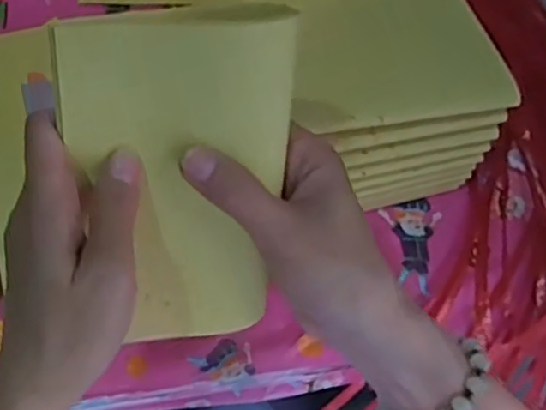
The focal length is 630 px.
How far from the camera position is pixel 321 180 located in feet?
1.004

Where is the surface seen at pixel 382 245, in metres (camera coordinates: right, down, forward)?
(0.076, 0.028, 0.507)

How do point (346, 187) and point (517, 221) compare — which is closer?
point (346, 187)

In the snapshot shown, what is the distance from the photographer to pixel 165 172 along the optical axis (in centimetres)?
29.1

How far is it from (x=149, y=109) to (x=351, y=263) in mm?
111

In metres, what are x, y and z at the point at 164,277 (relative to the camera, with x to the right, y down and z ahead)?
(-0.054, 0.036, 0.313)

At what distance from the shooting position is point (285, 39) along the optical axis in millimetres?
274

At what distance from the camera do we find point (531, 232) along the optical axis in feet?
1.731

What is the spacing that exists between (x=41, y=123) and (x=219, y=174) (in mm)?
81

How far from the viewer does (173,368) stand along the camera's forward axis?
0.436 metres

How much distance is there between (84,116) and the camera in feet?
0.869

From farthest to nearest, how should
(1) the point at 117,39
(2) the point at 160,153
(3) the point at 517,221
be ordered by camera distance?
(3) the point at 517,221, (2) the point at 160,153, (1) the point at 117,39

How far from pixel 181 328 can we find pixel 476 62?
11.29 inches

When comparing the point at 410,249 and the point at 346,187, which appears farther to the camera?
the point at 410,249

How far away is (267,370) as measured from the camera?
0.457 metres

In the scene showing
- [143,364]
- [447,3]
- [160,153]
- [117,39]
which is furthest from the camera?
[447,3]

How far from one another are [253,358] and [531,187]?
25.1 centimetres

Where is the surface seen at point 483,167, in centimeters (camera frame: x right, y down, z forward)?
(15.7, -3.2, 54.8)

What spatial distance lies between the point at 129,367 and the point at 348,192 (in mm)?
208

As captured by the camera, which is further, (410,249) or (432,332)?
(410,249)

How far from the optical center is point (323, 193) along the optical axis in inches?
12.00

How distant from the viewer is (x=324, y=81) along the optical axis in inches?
22.34
